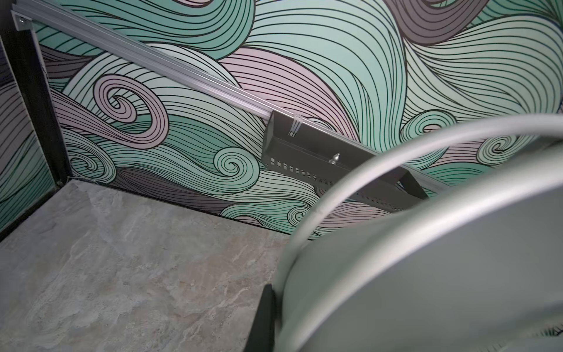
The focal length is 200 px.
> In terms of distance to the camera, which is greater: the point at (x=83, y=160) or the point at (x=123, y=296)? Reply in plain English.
The point at (x=83, y=160).
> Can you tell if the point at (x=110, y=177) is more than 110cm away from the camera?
no
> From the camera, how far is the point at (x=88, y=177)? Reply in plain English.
59.2cm, roughly.
